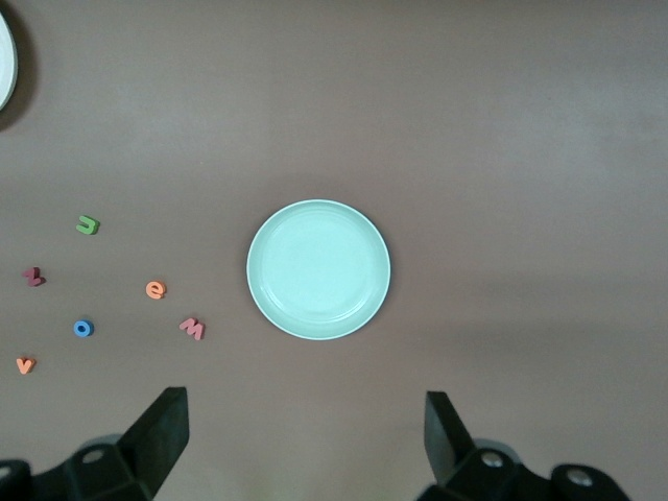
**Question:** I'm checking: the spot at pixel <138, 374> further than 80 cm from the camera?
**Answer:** No.

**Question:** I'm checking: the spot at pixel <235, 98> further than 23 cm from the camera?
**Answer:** Yes.

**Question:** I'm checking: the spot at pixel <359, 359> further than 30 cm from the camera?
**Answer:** Yes.

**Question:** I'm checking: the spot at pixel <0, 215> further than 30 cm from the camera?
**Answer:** Yes.

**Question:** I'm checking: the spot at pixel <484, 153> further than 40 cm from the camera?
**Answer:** Yes.

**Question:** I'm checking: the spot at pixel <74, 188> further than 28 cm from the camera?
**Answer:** Yes.

